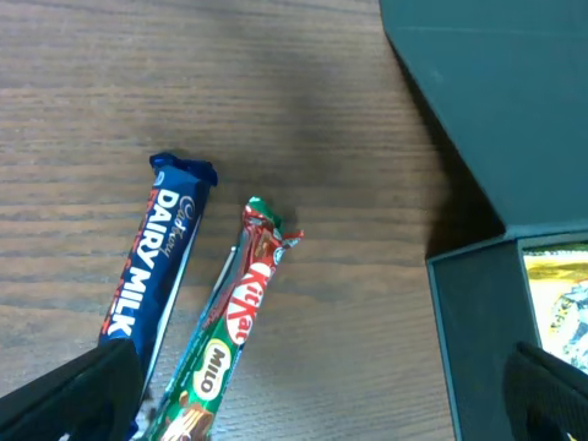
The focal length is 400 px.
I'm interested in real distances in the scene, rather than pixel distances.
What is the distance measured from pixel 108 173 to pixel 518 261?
218 millimetres

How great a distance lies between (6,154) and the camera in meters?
0.225

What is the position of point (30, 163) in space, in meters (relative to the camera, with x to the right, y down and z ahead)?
(-0.145, -0.031, 0.226)

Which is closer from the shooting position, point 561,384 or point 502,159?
point 561,384

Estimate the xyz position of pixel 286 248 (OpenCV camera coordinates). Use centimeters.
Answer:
(-0.4, 1.5, 21.4)

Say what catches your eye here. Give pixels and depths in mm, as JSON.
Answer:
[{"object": "blue Dairy Milk bar", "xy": [156, 263], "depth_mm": 200}, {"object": "green KitKat Milo bar", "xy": [235, 325], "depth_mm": 195}]

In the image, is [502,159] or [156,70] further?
[156,70]

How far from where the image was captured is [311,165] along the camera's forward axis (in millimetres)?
251

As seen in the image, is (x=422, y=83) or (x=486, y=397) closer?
(x=486, y=397)

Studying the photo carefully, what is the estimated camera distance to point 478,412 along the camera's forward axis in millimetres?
208

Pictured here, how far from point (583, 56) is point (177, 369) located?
354mm

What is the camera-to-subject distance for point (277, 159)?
24.9cm

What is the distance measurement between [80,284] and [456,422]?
0.743 feet

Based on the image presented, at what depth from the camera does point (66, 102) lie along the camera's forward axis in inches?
9.32

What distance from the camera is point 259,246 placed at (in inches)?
8.09

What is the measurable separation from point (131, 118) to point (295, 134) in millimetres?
98

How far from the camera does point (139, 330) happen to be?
0.630 ft

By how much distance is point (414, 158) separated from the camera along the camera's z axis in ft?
0.867
